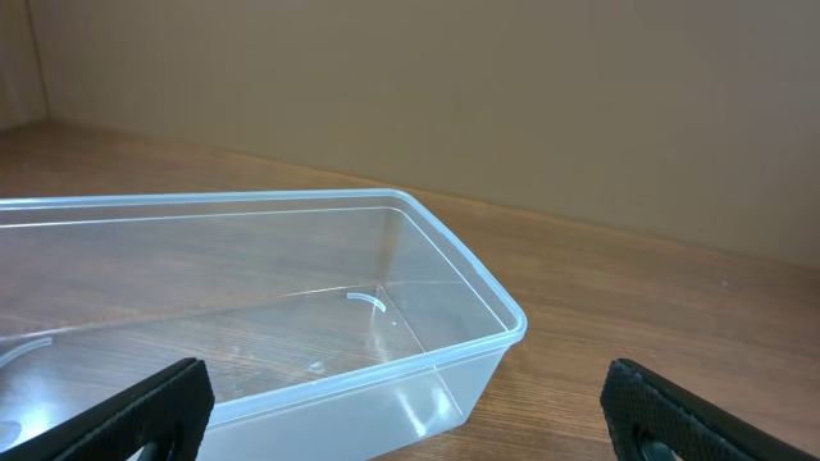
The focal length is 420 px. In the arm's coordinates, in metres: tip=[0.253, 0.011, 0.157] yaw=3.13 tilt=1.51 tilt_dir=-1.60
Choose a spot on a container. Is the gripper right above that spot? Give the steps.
Container: at (346, 318)
Where the gripper would land: below the picture
Gap right in the picture ≈ -0.021 m
Gap up in the picture ≈ 0.212 m
Picture right, in the arm's axes = (cos(yaw), sin(yaw)) = (cos(3.13), sin(3.13)) = (-1.000, 0.012)
Picture up, in the arm's axes = (-sin(yaw), cos(yaw)) = (-0.012, -1.000)
Move = gap right * picture right + gap up * picture up = -0.021 * (-1.000, 0.012) + 0.212 * (-0.012, -1.000) = (0.018, -0.212) m
Goal = tip + move = (0.253, 0.011) + (0.018, -0.212) = (0.271, -0.201) m
Length of the move = sqrt(0.018^2 + (-0.212)^2) = 0.213 m
Lined up (within 0.02 m)? 0.213 >= 0.02, so no
